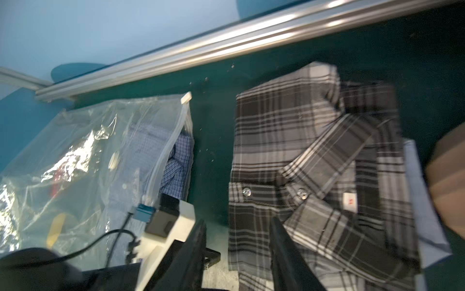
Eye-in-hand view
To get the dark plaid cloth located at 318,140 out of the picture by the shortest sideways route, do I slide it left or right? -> right
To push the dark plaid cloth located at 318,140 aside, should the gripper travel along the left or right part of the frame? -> right
